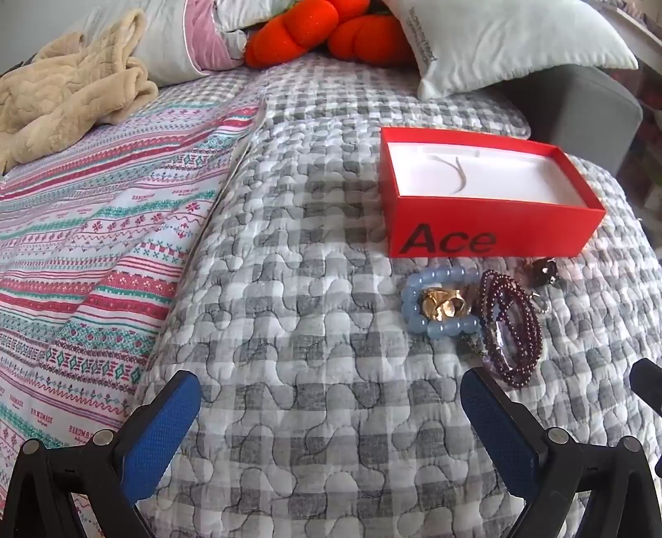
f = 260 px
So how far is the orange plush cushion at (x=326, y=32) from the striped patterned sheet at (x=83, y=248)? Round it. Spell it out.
Sixty-five centimetres.

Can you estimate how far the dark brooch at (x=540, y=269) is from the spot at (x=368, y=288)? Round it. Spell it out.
Thirteen centimetres.

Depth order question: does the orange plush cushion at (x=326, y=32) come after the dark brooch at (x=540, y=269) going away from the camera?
Yes.

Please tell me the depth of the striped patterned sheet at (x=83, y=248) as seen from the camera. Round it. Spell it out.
Thirty-two centimetres.

